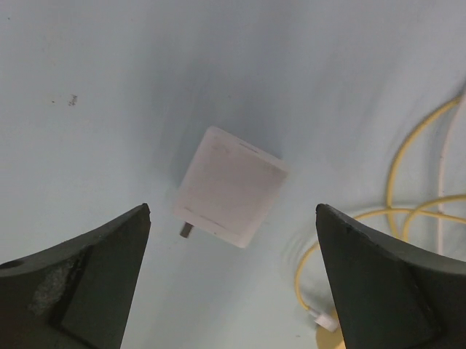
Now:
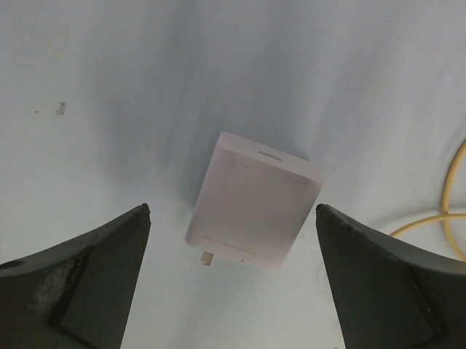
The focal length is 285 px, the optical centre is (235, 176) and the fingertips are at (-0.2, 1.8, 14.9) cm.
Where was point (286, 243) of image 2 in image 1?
[255, 222]
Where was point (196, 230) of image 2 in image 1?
[179, 201]
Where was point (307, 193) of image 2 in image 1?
[276, 180]
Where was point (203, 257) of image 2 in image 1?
[184, 229]
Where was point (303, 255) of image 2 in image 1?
[269, 235]
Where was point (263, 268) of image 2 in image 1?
[233, 242]
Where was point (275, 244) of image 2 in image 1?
[246, 222]
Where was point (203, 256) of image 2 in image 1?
[184, 227]
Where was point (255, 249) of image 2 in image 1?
[227, 223]
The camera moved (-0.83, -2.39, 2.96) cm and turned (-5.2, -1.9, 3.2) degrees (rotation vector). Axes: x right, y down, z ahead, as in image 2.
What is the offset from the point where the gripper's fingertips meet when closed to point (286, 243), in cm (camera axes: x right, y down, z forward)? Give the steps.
In image 1: (255, 222)
Lens distortion: small
With the camera's turn undone = (255, 222) rotated by (5.2, 1.9, -3.2) degrees = (266, 194)
Shift in y = 194 − 243 = -49 px
Pixels from centre = 194 − 176 = 18 px
Depth = (focal length × move down − pixels from centre × move ahead) ÷ shift = (285 × (-2.39) − 18 × 2.96) ÷ (-49) = (-681.15 − 53.28) ÷ (-49) = -734.43 ÷ (-49) = 15.0 cm
Right of the camera = (x − centre x) × depth ÷ focal length = (286 − 235) × 15.0 ÷ 285 = 2.7 cm
Down from the camera = (y − centre y) × depth ÷ focal length = (243 − 176) × 15.0 ÷ 285 = 3.5 cm
Offset = (right, down, depth) − fingertips = (2.7, 3.5, 15.0) − (-0.2, 1.8, 14.9) = (2.9, 1.7, 0.1) cm
Between the fingers? maybe
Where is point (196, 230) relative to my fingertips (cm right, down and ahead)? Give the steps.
In image 1: (179, 201)
Lens distortion: small
With the camera's turn undone = (179, 201) rotated by (5.2, 1.9, -3.2) degrees = (190, 178)
Shift in y = 178 − 230 = -52 px
Pixels from centre = 178 − 176 = 2 px
Depth = (focal length × move down − pixels from centre × move ahead) ÷ shift = (285 × (-2.39) − 2 × 2.96) ÷ (-52) = (-681.15 − 5.92) ÷ (-52) = -687.07 ÷ (-52) = 13.2 cm
Right of the camera = (x − centre x) × depth ÷ focal length = (196 − 235) × 13.2 ÷ 285 = -1.8 cm
Down from the camera = (y − centre y) × depth ÷ focal length = (230 − 176) × 13.2 ÷ 285 = 2.5 cm
Offset = (right, down, depth) − fingertips = (-1.8, 2.5, 13.2) − (-0.2, 1.8, 14.9) = (-1.6, 0.7, -1.7) cm
Between the fingers? yes
